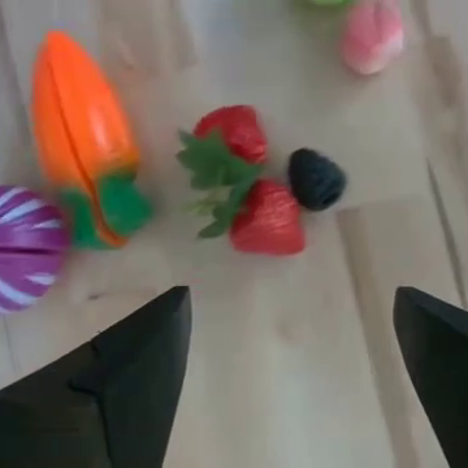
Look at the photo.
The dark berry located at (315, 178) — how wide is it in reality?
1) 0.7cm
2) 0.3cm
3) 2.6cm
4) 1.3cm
3)
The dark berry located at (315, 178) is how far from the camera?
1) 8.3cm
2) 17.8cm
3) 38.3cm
2)
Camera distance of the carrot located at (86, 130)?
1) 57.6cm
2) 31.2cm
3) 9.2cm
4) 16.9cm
4)
